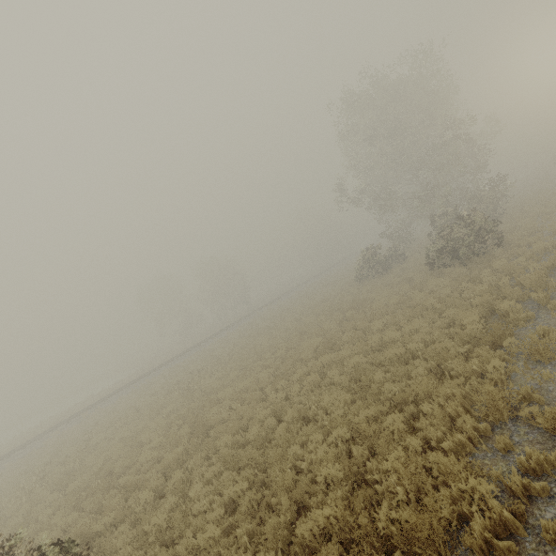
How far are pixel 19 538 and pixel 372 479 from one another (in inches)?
307

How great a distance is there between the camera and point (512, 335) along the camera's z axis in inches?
344

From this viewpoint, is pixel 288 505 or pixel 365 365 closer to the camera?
pixel 288 505

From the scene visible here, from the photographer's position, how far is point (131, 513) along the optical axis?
9.27m

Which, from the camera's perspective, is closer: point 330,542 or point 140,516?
point 330,542

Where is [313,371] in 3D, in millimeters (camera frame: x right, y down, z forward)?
(1477, 3948, 12854)

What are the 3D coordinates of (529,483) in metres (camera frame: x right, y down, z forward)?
(3.68, 3.01, 4.56)

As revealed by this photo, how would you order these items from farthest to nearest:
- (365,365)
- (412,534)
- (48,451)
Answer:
(48,451) > (365,365) > (412,534)

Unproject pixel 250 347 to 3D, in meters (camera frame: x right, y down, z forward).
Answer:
(-2.20, 5.51, 23.80)

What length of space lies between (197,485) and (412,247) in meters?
30.7

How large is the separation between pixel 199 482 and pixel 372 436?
213 inches

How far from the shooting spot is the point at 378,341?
43.8 ft

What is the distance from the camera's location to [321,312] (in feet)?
79.2

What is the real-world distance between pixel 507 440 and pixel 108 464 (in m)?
14.2

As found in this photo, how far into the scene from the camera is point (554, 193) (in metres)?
26.8

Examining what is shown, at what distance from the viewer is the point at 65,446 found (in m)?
20.0

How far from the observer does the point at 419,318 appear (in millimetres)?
13474

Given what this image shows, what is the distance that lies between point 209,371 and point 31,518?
11572 millimetres

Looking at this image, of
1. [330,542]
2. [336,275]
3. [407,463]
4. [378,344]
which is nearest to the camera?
[330,542]

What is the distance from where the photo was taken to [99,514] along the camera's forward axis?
403 inches

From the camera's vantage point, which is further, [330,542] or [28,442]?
[28,442]

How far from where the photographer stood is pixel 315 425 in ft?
28.0
